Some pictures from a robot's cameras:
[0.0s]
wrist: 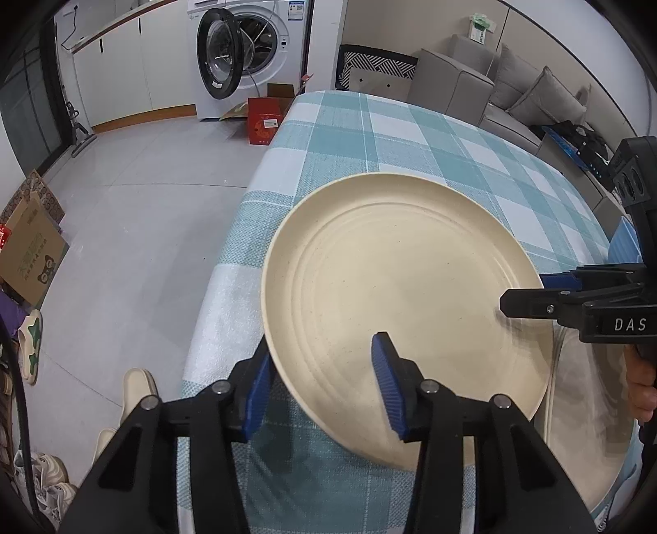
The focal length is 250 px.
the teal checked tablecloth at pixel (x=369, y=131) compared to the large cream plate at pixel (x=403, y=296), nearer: large cream plate
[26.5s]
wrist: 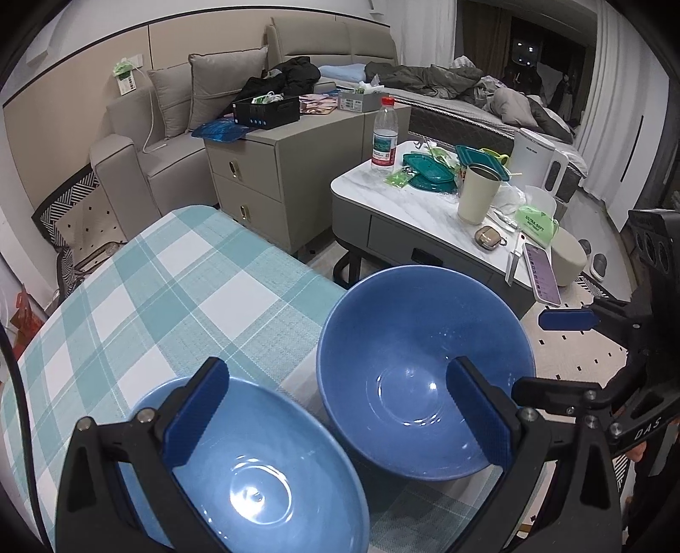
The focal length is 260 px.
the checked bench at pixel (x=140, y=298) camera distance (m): 0.288
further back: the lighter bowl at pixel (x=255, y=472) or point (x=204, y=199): point (x=204, y=199)
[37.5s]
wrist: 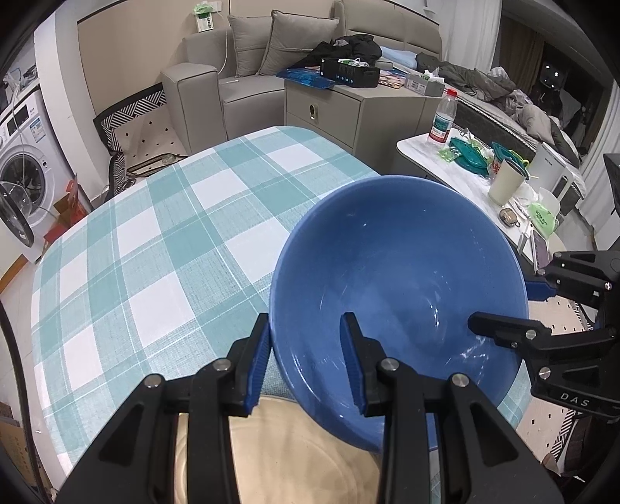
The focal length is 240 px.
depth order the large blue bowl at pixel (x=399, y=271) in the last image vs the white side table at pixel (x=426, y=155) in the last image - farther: white side table
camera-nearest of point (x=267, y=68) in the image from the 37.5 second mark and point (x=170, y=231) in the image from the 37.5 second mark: point (x=170, y=231) in the image from the 37.5 second mark
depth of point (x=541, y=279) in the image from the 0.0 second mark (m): 0.146
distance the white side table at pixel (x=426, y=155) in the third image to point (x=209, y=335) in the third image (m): 0.727
